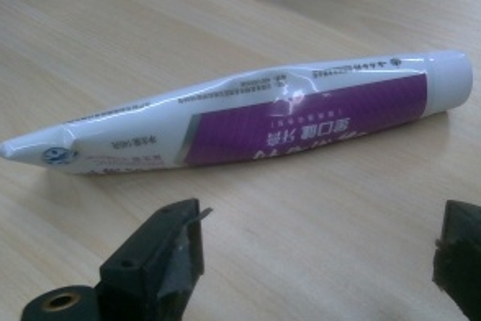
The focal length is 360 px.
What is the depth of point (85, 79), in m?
0.205
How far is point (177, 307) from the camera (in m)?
0.079
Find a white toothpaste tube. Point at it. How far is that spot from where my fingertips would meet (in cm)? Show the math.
Where the fingertips would meet: at (315, 224), depth ~ 11.2 cm
White toothpaste tube: at (278, 110), depth ~ 15.1 cm
Ahead = object depth - fingertip depth = 15.1 - 11.2 = 3.9 cm
Right of the fingertips ~ -1.2 cm
Down from the fingertips ~ -4.5 cm
Distance = sqrt(ahead**2 + right**2 + down**2) = sqrt(3.9**2 + (-1.2)**2 + (-4.5)**2) = 6.1 cm
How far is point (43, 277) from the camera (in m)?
0.139
